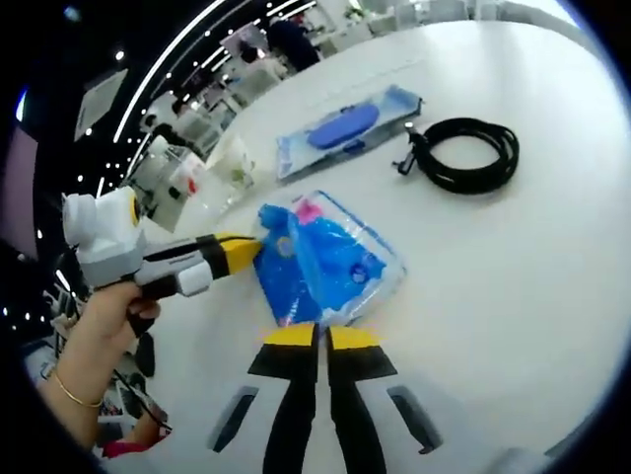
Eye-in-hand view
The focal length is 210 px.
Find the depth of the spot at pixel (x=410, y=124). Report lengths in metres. That's 0.180 metres.
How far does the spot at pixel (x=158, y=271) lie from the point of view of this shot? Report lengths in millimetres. Maybe 124 millimetres.
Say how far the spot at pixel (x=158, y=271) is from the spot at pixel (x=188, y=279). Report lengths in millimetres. I'd say 27 millimetres.
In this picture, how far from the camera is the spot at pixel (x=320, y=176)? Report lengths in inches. Roughly 9.4 inches from the viewpoint.
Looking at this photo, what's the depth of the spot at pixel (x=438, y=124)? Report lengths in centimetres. The camera is 17.0 centimetres from the spot at pixel (x=438, y=124).
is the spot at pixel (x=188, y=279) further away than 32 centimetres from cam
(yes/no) No
